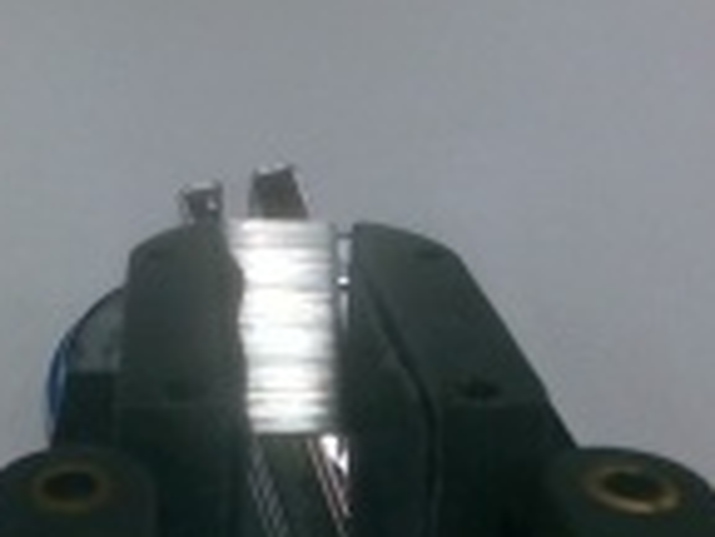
The picture puts point (96, 47) at a depth of 0.191 m.
The picture puts point (275, 251) at a depth of 0.099 m.
The picture puts point (230, 479) at a depth of 0.077 m.
